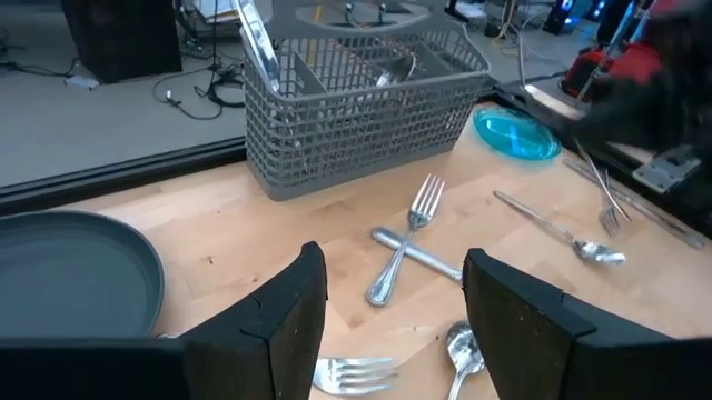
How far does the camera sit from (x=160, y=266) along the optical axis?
0.952 feet

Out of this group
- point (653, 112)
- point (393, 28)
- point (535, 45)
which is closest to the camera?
point (653, 112)

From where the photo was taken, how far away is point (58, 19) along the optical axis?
7.802ft

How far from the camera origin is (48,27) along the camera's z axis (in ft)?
7.522

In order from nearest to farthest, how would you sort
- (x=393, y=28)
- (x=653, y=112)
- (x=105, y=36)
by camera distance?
(x=653, y=112), (x=393, y=28), (x=105, y=36)

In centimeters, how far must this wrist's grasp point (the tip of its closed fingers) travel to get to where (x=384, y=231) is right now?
29.0

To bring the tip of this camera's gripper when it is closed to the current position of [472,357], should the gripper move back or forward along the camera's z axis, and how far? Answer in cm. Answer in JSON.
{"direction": "forward", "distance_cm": 19.6}

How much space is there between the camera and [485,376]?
303 mm

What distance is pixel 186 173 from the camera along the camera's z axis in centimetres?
40.6

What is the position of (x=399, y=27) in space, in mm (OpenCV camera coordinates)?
(51, -221, 450)

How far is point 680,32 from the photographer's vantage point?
0.911 feet

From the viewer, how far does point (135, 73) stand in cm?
206.7

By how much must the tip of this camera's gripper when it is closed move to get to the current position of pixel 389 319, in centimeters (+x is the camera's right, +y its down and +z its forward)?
(1.8, 8.6, 21.6)

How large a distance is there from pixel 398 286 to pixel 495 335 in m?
0.275

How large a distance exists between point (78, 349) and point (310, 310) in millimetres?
55

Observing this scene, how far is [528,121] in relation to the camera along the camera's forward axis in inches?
25.70

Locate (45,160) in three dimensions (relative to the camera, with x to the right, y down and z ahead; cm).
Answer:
(-132.9, -18.2, 151.2)

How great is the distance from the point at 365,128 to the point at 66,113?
201.4 centimetres

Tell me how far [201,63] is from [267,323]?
265.8 cm

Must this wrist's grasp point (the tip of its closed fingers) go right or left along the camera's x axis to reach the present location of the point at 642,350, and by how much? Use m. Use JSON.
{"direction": "right", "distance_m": 0.027}

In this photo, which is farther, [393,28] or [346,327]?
[393,28]

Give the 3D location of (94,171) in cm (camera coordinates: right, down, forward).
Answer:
(-26.9, -3.2, 36.3)

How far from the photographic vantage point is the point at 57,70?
6.480 ft

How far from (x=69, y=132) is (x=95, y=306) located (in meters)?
1.853

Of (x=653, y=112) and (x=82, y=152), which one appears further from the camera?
(x=82, y=152)

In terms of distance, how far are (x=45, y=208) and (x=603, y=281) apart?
58.8 cm

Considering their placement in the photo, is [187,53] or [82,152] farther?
[187,53]
